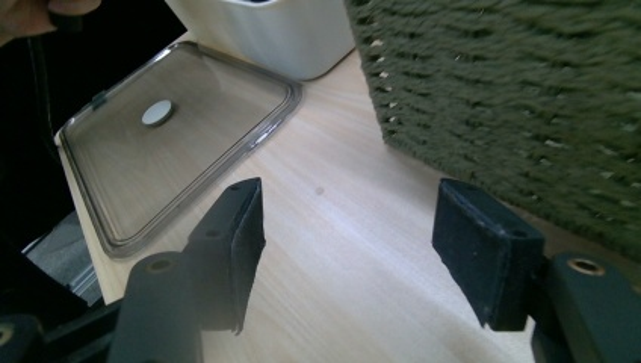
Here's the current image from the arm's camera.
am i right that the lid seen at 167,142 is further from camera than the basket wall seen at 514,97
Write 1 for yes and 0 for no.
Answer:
1
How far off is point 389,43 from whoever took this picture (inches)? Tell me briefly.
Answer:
Along the camera's viewing axis, point 389,43 is 6 in out.
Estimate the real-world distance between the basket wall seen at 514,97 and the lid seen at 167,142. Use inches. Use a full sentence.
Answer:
The vector from the basket wall seen at 514,97 to the lid seen at 167,142 has a length of 11 in.
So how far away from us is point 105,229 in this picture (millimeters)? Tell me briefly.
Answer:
Measured from the camera, point 105,229 is 259 mm away.
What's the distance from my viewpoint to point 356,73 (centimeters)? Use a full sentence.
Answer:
Seen from the camera, point 356,73 lies at a depth of 27 cm.
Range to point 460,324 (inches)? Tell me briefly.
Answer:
In camera coordinates, point 460,324 has a depth of 5 in.
